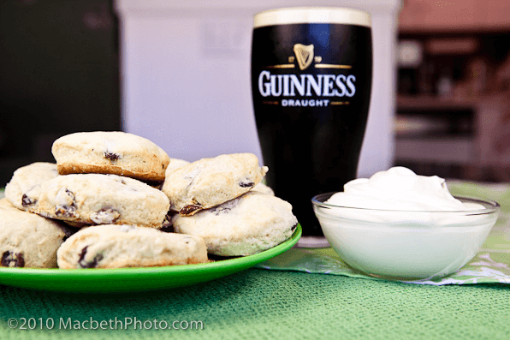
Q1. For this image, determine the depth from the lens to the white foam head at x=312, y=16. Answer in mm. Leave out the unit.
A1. 488

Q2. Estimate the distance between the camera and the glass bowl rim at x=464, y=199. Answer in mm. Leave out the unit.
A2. 479

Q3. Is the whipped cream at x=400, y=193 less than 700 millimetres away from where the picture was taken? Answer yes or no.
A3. yes

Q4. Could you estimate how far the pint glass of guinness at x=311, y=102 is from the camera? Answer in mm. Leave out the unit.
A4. 488

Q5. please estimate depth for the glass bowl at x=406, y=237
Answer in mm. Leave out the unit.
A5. 413

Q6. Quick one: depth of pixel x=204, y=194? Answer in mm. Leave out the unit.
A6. 411

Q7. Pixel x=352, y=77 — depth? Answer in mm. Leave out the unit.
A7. 496

